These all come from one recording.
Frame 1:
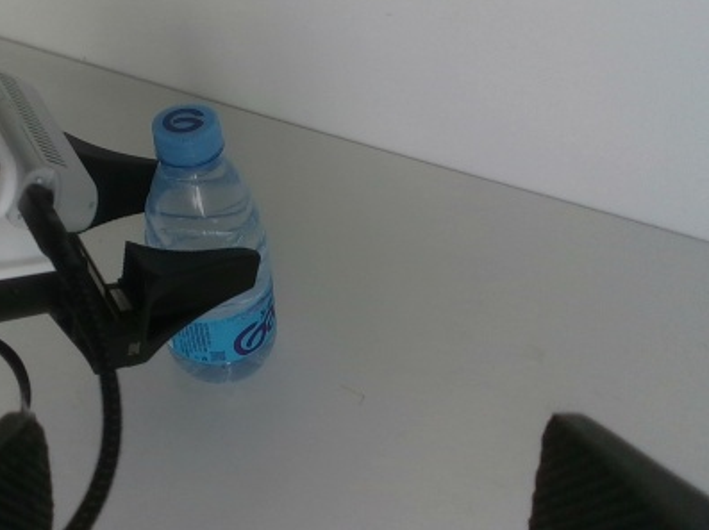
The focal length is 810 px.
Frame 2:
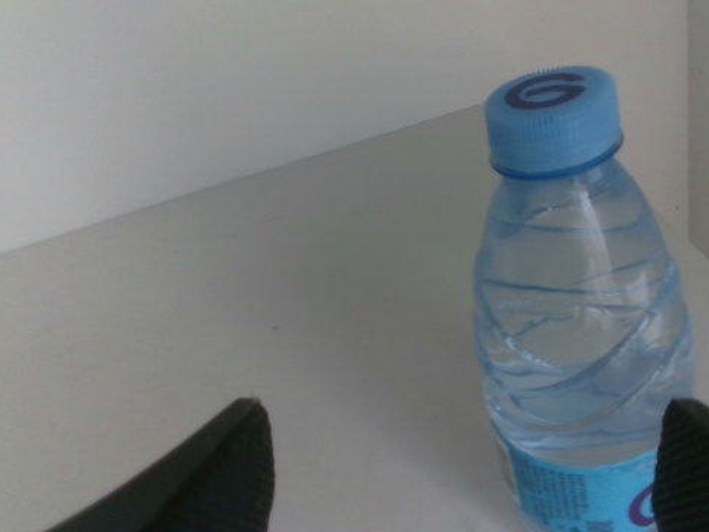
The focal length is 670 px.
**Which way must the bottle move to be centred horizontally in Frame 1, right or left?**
Right.

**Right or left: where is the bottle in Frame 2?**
Right.

